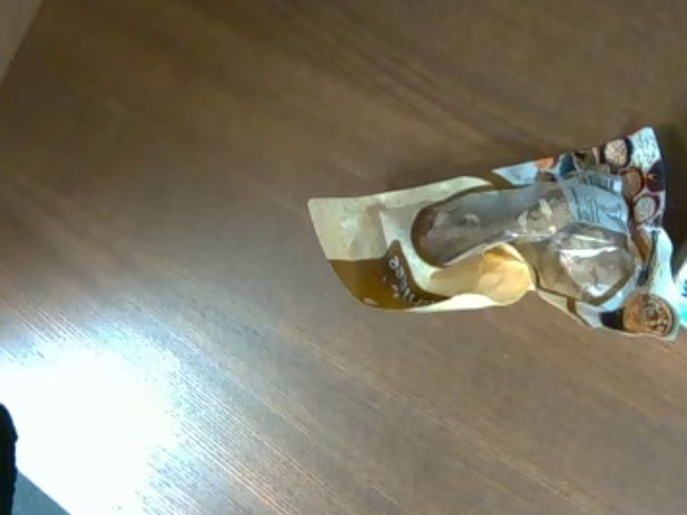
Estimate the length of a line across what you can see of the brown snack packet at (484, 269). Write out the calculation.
Physical size ≈ 17.8 cm
Edges: (358, 297), (662, 232)
Apparent size = sqrt((662 - 358)^2 + (297 - 232)^2) = 311 px
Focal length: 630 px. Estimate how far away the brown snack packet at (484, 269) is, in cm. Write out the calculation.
Depth = focal length * physical size / apparent size = 630 * 17.8 / 311 = 36.1 cm
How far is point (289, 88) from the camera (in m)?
0.470
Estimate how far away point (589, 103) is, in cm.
41.1
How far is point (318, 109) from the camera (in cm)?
46.1
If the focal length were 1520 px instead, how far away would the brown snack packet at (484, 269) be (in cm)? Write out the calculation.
Depth = focal length * physical size / apparent size = 1520 * 17.8 / 311 = 87.0 cm
